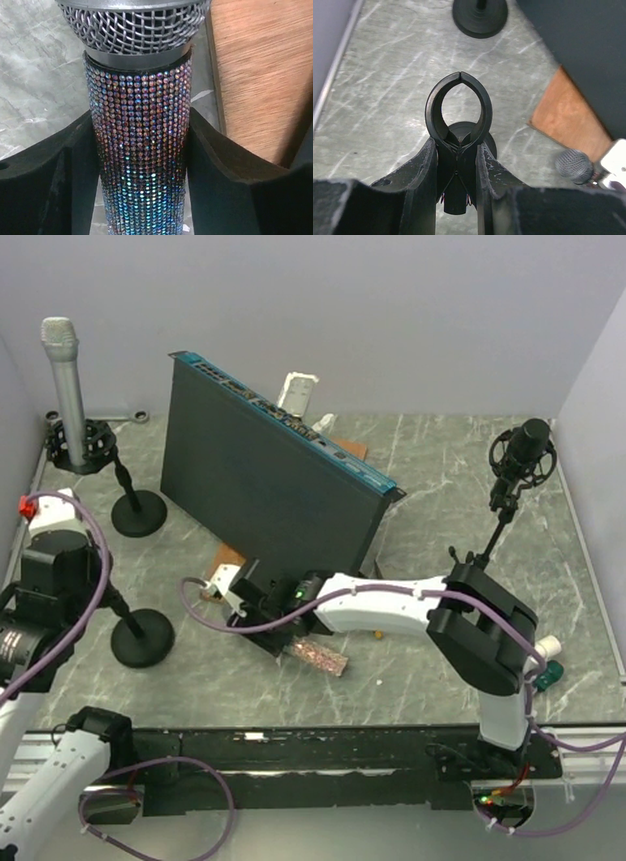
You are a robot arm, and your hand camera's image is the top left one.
Operator: how far till the fingertips are even with the wooden board at column 283, row 15
In cm, please. Leave out the unit.
Robot: 2.9
Operator: How far do I need to slide sideways to line up with the wooden board at column 283, row 15 (cm)? Leave out the unit. Count right as positive.
Robot: 6.6
